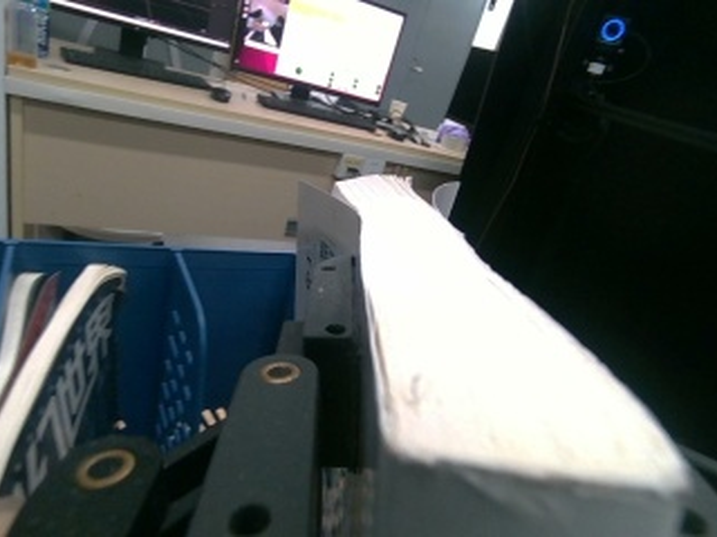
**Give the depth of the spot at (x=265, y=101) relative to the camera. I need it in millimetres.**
approx. 1643 millimetres

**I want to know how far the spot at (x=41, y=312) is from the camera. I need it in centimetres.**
approx. 22.8 centimetres

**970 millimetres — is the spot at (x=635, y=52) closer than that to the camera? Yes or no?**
no

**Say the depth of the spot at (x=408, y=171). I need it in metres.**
approx. 1.795 metres

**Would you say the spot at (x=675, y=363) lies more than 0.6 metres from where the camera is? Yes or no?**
yes

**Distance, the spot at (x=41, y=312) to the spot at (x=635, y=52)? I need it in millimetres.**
approx. 1668 millimetres

